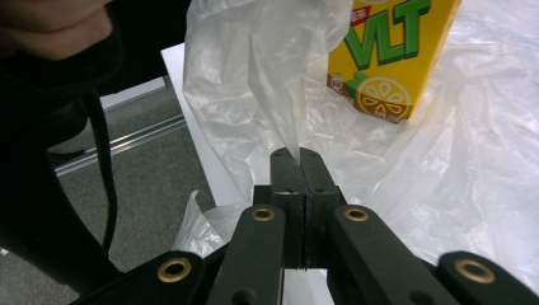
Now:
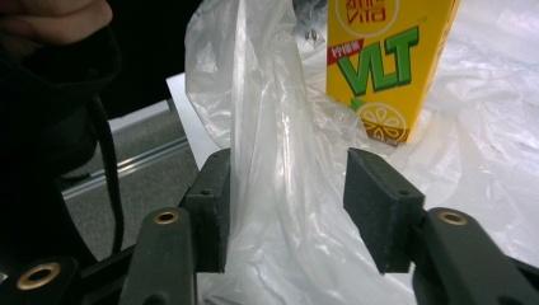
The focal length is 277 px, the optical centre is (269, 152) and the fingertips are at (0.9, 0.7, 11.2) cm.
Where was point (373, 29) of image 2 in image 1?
out of view
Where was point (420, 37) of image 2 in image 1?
[431, 4]
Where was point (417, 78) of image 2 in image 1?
[425, 50]
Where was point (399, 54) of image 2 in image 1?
[408, 23]
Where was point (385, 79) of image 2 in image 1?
[391, 51]
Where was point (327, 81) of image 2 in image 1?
[329, 54]
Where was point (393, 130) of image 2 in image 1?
[396, 106]
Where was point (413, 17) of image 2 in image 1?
out of view
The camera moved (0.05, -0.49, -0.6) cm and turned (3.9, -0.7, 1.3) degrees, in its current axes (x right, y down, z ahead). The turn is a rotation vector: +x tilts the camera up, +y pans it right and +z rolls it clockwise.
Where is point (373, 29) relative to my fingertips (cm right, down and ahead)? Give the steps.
Same point in image 1: out of view, so can't triangulate
Depth ≈ 15.7 cm
Right of the camera = (x - centre x) · depth / focal length = (373 - 269) · 15.7 / 277 = 5.9 cm
Down from the camera = (y - centre y) · depth / focal length = (29 - 152) · 15.7 / 277 = -7.0 cm
Offset = (right, down, depth) - fingertips = (5.9, -7.0, 15.7) - (0.9, 0.7, 11.2) = (5.0, -7.7, 4.5) cm
Between the fingers? no
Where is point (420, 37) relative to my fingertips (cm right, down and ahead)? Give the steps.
Same point in image 1: (431, 4)
Lens distortion: small
Without the rotation = (431, 4) rotated by (-3.9, 0.7, -1.3) degrees = (427, 23)
Parallax in y = 23 - 37 = -14 px
Pixels from centre = 23 - 152 = -129 px
Depth = (focal length · move down - pixels from centre · move ahead) / parallax = (277 · (-0.49) - (-129) · (-0.6)) / (-14) = (-135.73 - 77.4) / (-14) = -213.13 / (-14) = 15.2 cm
Right of the camera = (x - centre x) · depth / focal length = (420 - 269) · 15.2 / 277 = 8.3 cm
Down from the camera = (y - centre y) · depth / focal length = (37 - 152) · 15.2 / 277 = -6.3 cm
Offset = (right, down, depth) - fingertips = (8.3, -6.3, 15.2) - (0.9, 0.7, 11.2) = (7.4, -7.0, 4.0) cm
Between the fingers? no
